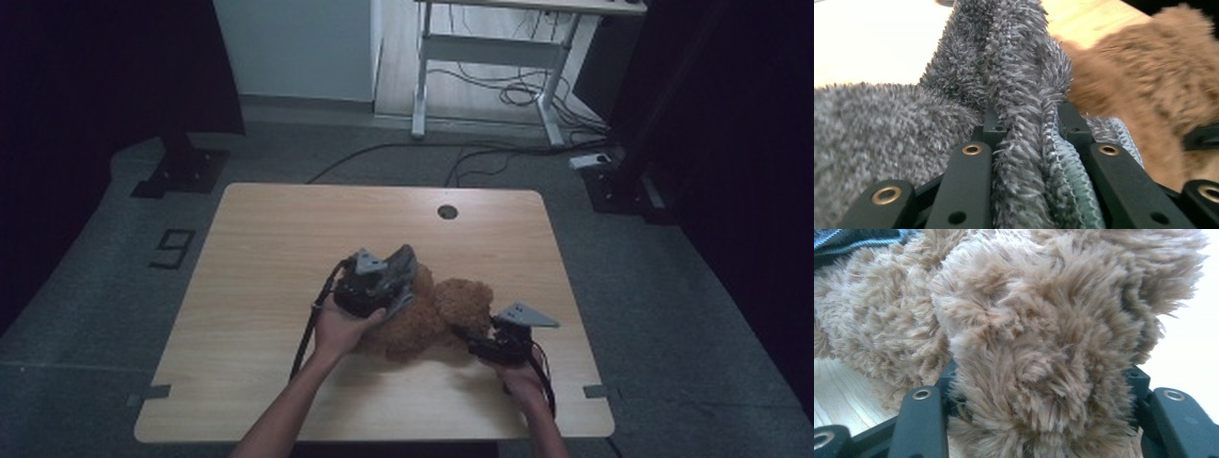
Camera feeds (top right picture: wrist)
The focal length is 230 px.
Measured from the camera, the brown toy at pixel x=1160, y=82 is 156 mm away.
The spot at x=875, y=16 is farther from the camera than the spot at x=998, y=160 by 241 mm.
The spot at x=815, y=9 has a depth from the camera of 313 mm.
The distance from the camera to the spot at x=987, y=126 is 87 mm.
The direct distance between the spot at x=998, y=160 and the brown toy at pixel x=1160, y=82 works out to 134 mm.
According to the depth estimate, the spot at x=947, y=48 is 135 mm from the camera.
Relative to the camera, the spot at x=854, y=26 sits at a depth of 301 mm.
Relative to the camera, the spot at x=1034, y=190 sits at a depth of 67 mm.
